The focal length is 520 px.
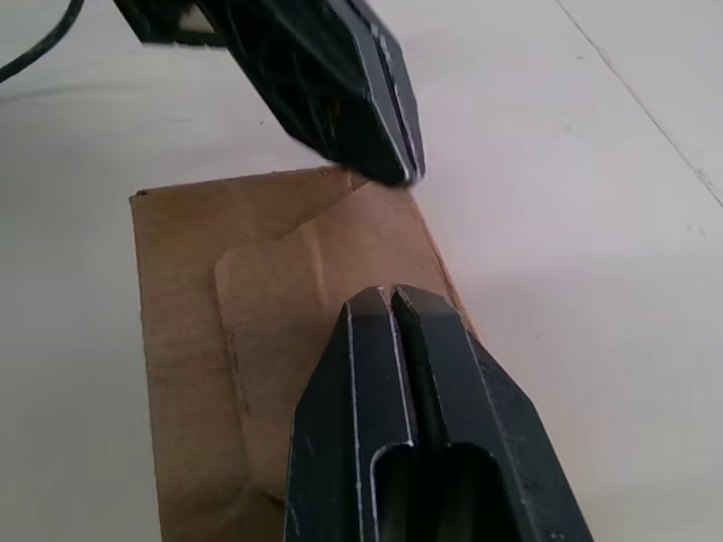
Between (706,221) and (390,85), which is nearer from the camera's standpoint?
(390,85)

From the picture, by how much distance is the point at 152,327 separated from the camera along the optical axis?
10.7 cm

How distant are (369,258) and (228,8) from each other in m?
0.07

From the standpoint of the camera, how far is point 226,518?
0.09m

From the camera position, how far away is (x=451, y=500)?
6.1 centimetres

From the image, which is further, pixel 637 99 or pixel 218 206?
pixel 637 99

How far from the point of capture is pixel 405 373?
0.228 feet

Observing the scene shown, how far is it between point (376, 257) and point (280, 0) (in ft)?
0.19

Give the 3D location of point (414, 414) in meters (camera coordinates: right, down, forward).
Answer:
(0.006, 0.018, 0.064)

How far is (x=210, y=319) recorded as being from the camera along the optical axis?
0.11 m

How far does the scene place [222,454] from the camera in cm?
9.2

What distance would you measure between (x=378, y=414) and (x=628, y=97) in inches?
11.56

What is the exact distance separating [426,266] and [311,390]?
0.189ft

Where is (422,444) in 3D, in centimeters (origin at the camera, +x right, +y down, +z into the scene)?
(0.7, 2.1, 6.2)

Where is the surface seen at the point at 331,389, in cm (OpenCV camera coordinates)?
(-0.4, 1.5, 6.6)

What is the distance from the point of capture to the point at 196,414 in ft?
0.32

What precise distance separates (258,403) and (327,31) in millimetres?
76

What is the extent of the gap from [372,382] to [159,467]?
0.05 metres

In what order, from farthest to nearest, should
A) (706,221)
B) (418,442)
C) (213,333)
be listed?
(706,221)
(213,333)
(418,442)

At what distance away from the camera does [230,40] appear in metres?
0.12

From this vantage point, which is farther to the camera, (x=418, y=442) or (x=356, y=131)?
(x=356, y=131)

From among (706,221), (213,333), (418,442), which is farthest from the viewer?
(706,221)

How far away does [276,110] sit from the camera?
0.402 ft
